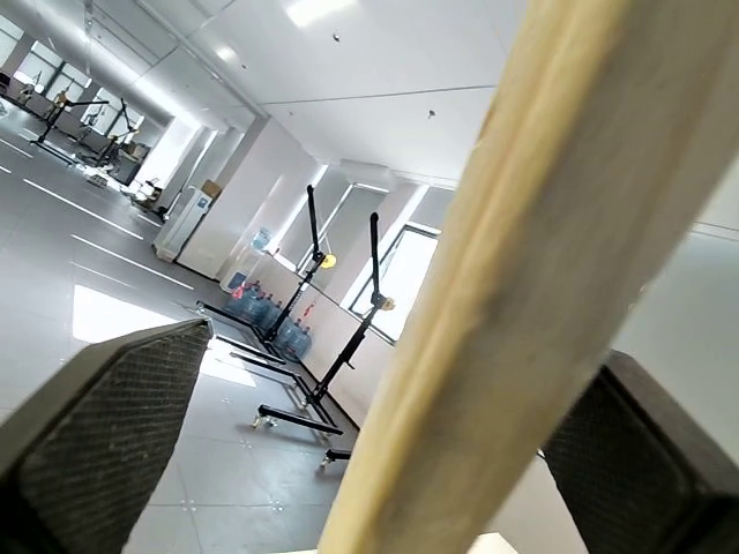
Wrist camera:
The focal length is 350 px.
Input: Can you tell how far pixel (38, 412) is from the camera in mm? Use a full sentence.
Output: Relative to the camera, pixel (38, 412) sits at a depth of 49 mm.
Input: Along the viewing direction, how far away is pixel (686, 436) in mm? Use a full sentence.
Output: Seen from the camera, pixel (686, 436) lies at a depth of 51 mm.
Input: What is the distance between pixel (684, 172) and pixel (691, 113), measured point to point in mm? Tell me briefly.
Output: The distance of pixel (684, 172) from pixel (691, 113) is about 6 mm.
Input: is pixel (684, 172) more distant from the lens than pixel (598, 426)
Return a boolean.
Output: false
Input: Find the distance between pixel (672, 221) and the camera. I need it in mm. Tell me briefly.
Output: Along the camera's viewing axis, pixel (672, 221) is 45 mm out.
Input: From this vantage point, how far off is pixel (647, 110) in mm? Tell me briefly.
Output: Pixel (647, 110) is at a depth of 40 mm.
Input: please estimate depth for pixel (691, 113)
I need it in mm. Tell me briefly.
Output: The camera's distance to pixel (691, 113) comes out to 39 mm.
